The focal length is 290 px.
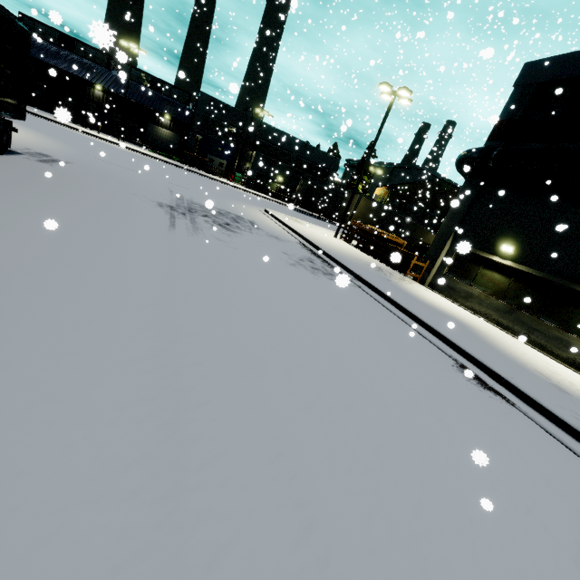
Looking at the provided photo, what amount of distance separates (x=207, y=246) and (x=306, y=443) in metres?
6.50

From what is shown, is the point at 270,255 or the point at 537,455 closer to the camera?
the point at 537,455

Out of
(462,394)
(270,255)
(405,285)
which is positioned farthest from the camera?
(405,285)

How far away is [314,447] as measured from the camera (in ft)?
9.77

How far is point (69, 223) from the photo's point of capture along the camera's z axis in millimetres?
6160

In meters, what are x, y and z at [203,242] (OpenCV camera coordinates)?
(-2.55, -1.40, 8.54)

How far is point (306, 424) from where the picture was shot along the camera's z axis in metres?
3.23

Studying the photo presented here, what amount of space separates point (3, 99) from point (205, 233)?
7270 millimetres

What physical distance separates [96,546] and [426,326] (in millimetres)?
8219

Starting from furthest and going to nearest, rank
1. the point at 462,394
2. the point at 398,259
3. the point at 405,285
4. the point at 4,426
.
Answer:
the point at 405,285, the point at 462,394, the point at 398,259, the point at 4,426

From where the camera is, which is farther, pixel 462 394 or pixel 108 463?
pixel 462 394

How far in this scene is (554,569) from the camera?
2.67 metres

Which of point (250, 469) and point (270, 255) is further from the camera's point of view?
point (270, 255)

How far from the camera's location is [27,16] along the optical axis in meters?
39.7

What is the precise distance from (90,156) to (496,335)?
70.9 ft

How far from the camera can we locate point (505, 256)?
12.7 metres

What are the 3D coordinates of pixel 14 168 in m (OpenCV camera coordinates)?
(-8.16, -3.60, 8.57)

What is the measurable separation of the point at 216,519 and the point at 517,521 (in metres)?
3.17

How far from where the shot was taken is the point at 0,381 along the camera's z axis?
2416 mm

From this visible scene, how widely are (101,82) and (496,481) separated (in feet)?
179

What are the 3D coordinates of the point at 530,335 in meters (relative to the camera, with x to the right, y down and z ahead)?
(9.44, 1.80, 11.38)

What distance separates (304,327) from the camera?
557 centimetres

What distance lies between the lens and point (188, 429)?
2.63 m
